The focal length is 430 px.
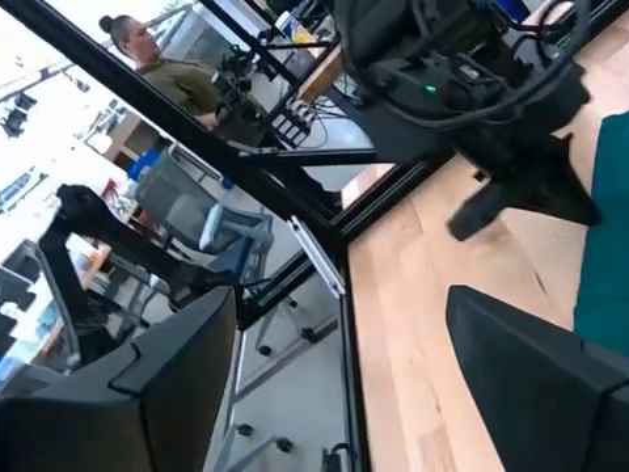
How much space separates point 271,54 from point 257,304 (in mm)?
1590

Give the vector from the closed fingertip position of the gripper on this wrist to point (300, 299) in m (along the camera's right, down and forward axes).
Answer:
(-0.090, 0.352, 2.375)

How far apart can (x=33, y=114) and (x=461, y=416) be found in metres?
4.71

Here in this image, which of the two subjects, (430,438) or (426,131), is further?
(430,438)

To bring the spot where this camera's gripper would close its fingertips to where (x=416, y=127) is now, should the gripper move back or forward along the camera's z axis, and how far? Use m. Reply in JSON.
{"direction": "forward", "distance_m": 0.215}

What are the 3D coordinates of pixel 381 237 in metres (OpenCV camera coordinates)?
(0.103, 0.003, 0.655)

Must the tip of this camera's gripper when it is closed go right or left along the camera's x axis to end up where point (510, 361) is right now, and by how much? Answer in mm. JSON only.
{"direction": "right", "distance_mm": 29}

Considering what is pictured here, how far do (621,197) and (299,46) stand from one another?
181.0 centimetres

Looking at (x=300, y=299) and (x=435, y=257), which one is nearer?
(x=435, y=257)

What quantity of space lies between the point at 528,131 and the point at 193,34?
3854mm

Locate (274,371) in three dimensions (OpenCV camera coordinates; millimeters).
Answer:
(-213, 718, 2248)

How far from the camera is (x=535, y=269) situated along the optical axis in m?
0.41

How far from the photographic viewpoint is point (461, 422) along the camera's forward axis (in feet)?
1.24

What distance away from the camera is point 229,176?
0.65 metres

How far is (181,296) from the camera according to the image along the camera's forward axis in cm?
78.0

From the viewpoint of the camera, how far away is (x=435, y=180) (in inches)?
24.73

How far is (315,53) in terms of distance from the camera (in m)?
1.90

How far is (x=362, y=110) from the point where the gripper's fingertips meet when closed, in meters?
0.26

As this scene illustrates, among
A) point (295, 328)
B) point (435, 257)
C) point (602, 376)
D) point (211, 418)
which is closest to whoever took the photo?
point (602, 376)

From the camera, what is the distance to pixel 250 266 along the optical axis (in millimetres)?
2131

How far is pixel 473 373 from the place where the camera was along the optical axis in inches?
3.71

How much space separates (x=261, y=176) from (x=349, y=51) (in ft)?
1.07

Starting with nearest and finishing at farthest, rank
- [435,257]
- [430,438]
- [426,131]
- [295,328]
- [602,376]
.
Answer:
[602,376] < [426,131] < [430,438] < [435,257] < [295,328]

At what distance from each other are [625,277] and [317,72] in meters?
1.63

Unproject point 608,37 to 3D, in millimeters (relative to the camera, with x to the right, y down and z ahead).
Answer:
(356, -241, 517)

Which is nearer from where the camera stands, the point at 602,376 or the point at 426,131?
the point at 602,376

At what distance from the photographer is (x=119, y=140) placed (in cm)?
422.4
